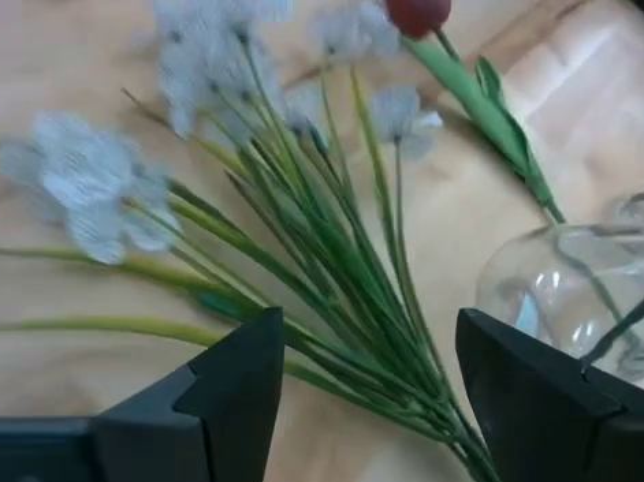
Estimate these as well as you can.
> In this image, how far are the gripper's fingertips from the loose white stem at column 300, row 260?
Options: 0.05 m | 0.04 m | 0.11 m | 0.07 m
0.07 m
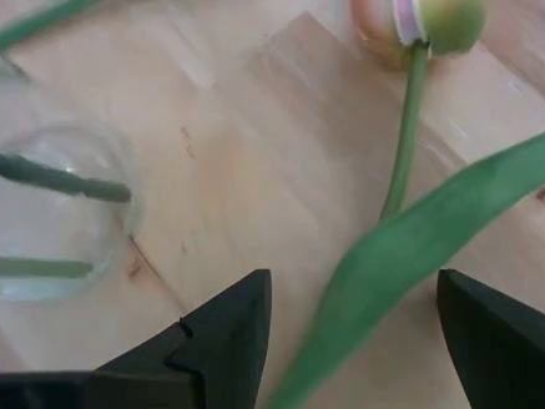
> In this image, how far are the gripper's fingertips from the pink tulip at column 420, row 19?
Options: 0.14 m | 0.04 m | 0.02 m | 0.07 m
0.07 m
